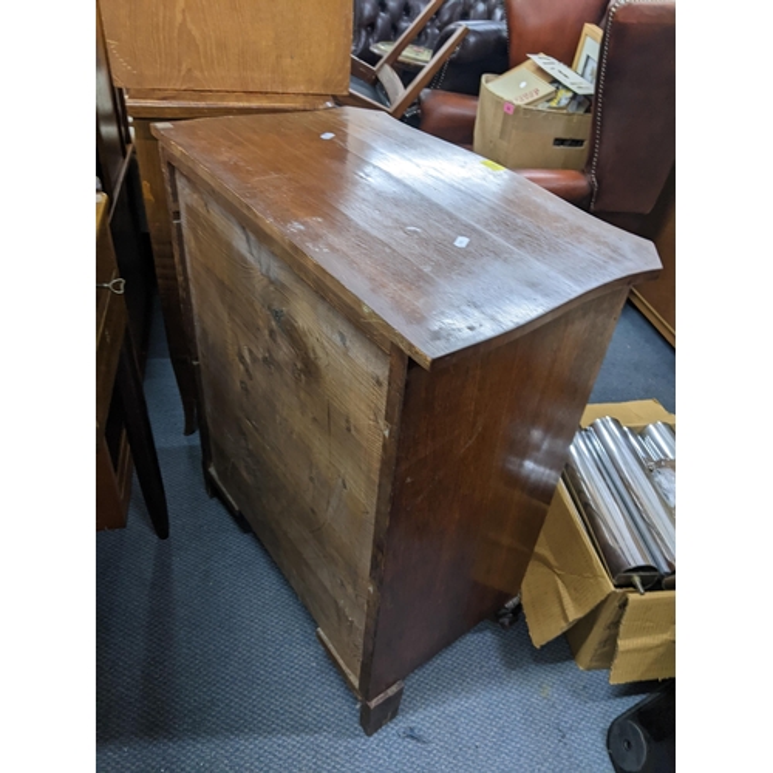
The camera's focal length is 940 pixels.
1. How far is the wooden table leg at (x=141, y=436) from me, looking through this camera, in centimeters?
162.3 centimeters
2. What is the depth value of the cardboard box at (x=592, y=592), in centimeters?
148.3 centimeters
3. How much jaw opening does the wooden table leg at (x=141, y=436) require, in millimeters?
41 millimeters
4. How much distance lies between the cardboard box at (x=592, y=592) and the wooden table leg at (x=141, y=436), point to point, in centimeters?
80.1 centimeters
